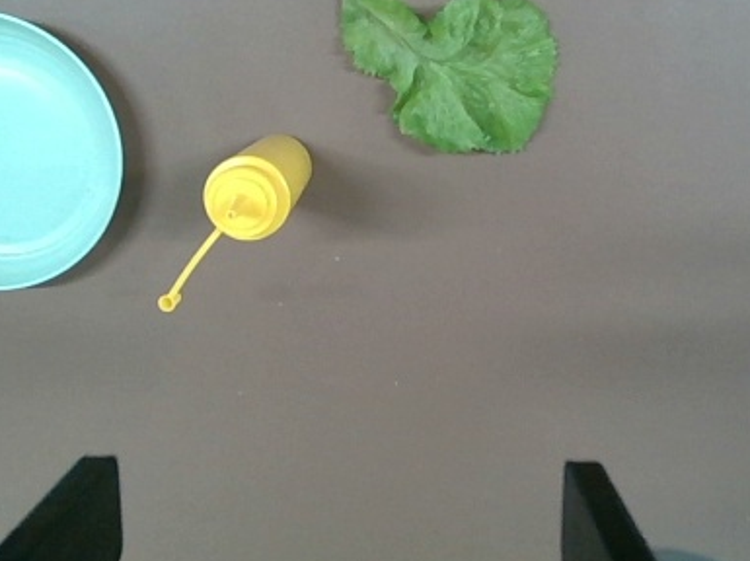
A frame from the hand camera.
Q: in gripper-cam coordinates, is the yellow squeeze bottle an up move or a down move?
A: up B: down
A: A
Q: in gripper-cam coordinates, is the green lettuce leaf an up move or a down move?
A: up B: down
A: A
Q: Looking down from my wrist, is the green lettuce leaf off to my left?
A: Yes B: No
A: B
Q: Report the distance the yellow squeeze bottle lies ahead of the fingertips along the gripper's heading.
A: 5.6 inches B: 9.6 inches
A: B
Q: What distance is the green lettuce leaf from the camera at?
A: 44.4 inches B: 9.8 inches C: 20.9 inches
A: C
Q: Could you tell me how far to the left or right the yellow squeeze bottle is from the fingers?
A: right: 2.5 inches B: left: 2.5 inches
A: B
